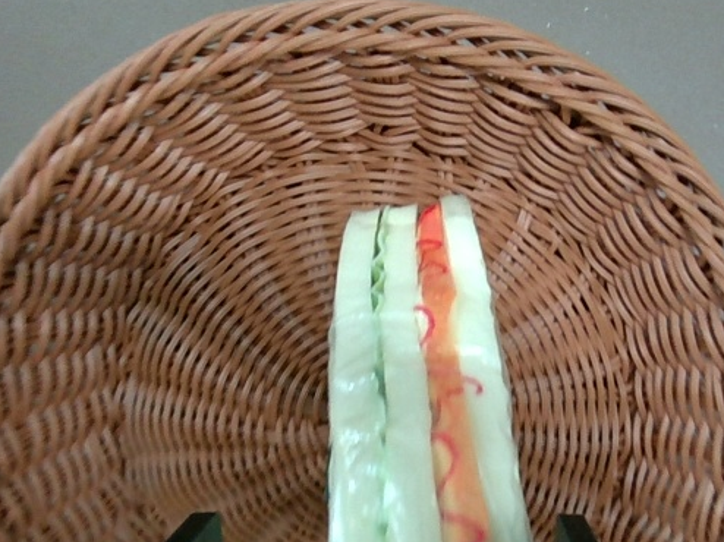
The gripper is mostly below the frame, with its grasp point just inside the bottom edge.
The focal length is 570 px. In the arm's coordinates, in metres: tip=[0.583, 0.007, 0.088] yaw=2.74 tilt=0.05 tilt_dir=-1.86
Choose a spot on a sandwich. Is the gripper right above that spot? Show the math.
Sandwich: pixel (424, 407)
Where the gripper would land: (392, 523)
Offset right in the image ≈ 0.010 m
Offset up in the image ≈ 0.036 m
Image right, in the arm's axes = (cos(yaw), sin(yaw)) = (cos(2.74), sin(2.74)) = (-0.920, 0.391)
Image up, in the arm's axes = (-sin(yaw), cos(yaw)) = (-0.391, -0.920)
Move = offset right × image right + offset up × image up = 0.010 × (-0.920, 0.391) + 0.036 × (-0.391, -0.920) = (-0.023, -0.029) m
Goal = tip + move = (0.583, 0.007) + (-0.023, -0.029) = (0.560, -0.022) m
Distance to move = √((-0.023)² + (-0.029)²) = 0.037 m
Lined up (within 0.02 m)? 0.037 ≥ 0.02, so no
